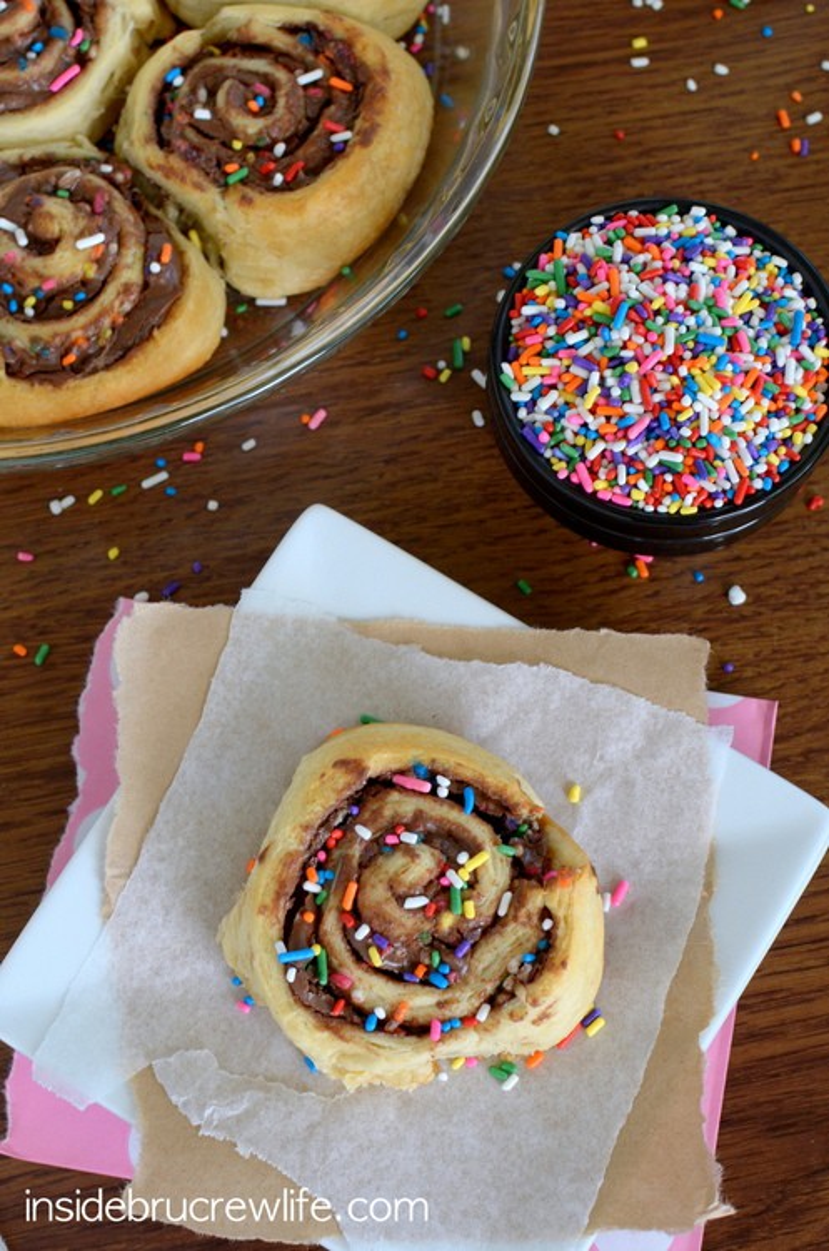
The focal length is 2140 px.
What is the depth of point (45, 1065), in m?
0.42
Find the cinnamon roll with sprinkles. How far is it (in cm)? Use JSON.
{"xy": [416, 911], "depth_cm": 41.4}
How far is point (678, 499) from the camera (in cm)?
43.8
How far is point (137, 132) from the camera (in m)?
0.44
